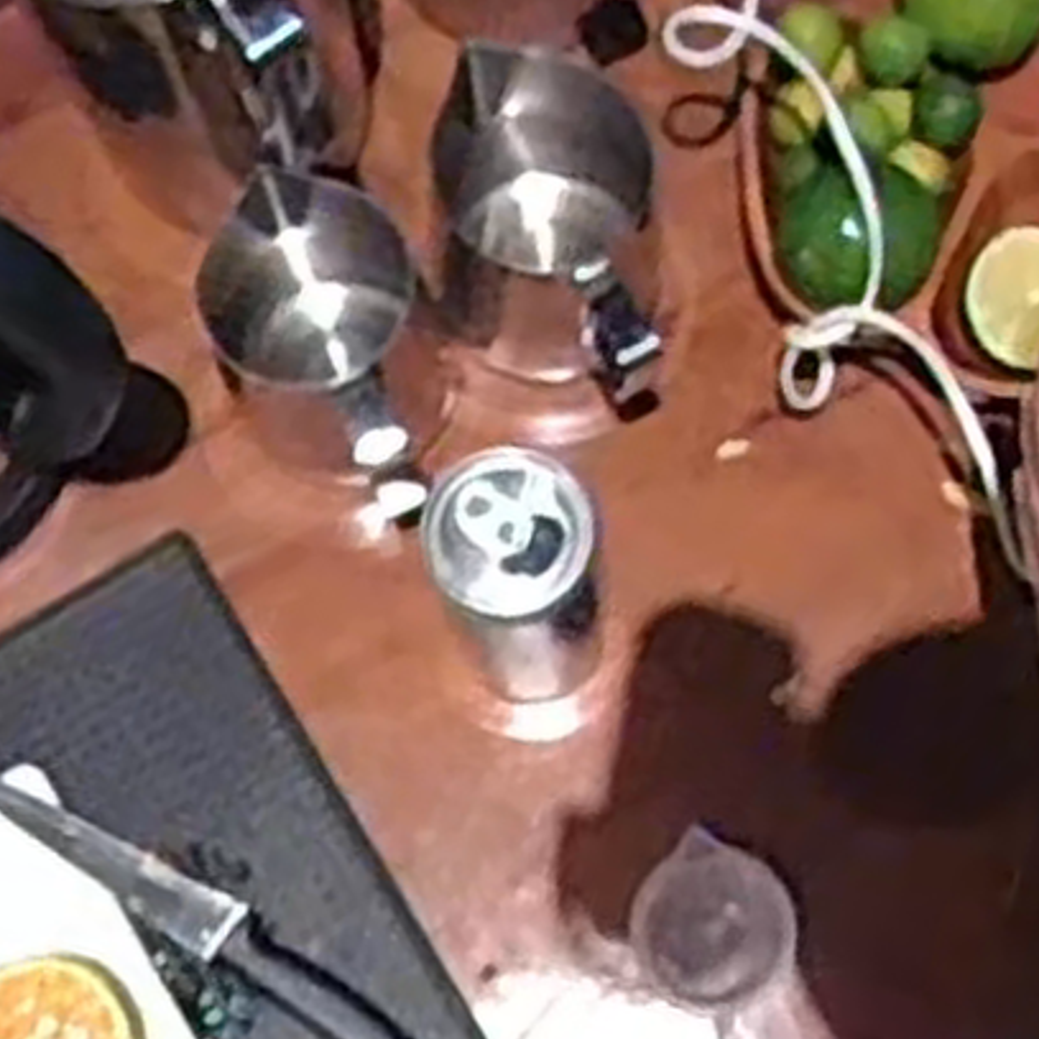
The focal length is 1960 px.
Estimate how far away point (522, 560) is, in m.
0.643
